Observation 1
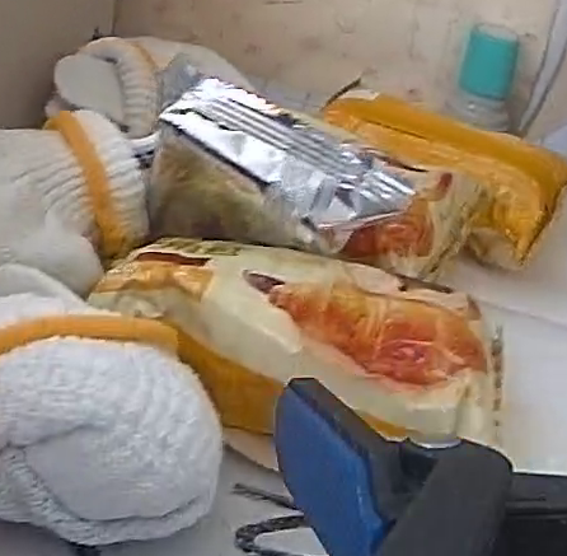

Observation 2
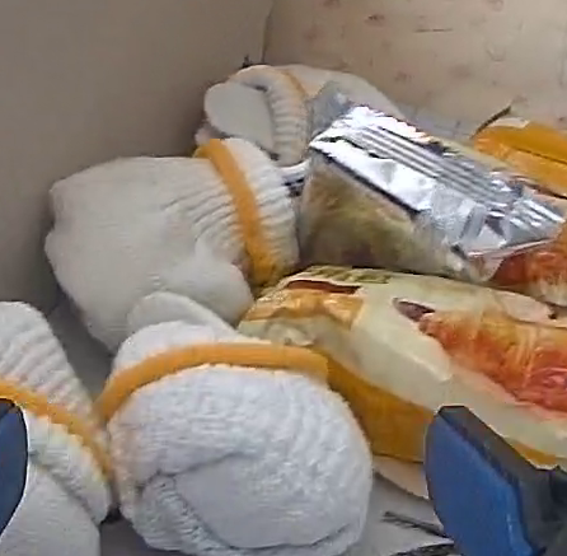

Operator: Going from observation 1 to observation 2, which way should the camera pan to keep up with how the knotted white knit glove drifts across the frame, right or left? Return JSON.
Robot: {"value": "right"}
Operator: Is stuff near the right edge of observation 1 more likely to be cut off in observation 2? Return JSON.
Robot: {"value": "yes"}
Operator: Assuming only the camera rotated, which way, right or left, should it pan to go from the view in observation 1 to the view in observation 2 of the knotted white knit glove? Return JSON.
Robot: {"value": "left"}
